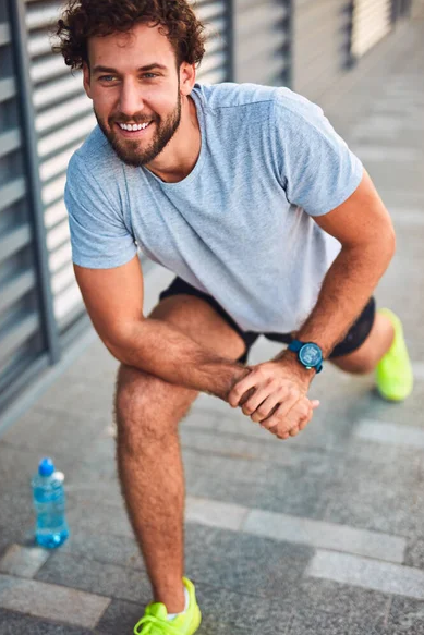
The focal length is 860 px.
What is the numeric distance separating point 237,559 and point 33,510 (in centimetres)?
80

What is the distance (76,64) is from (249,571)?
1.64 metres

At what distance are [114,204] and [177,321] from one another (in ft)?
1.55

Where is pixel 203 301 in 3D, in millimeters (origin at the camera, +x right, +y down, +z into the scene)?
(-29, -54, 2848)

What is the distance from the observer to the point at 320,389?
12.8ft

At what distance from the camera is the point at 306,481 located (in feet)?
10.6

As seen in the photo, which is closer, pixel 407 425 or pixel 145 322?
pixel 145 322

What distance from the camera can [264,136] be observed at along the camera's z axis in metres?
2.36

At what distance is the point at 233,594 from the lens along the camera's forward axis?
2696mm

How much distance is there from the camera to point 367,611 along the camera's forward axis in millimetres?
2590

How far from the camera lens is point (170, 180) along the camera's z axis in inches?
97.4

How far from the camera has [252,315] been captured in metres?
2.79

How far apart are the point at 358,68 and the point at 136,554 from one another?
30.3ft

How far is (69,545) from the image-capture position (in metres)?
2.95

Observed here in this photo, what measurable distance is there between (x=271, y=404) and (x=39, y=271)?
1936mm

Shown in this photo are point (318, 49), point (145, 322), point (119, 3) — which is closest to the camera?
point (119, 3)

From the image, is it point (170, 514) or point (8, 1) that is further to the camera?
point (8, 1)

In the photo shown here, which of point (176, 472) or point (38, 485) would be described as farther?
point (38, 485)

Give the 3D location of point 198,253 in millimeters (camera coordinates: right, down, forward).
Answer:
(-40, -196, 2629)

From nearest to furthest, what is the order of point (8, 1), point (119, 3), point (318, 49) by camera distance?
1. point (119, 3)
2. point (8, 1)
3. point (318, 49)

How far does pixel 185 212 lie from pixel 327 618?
4.18ft

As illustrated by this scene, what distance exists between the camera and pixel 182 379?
98.0 inches

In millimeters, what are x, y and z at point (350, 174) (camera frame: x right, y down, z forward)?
(386, -398, 2406)
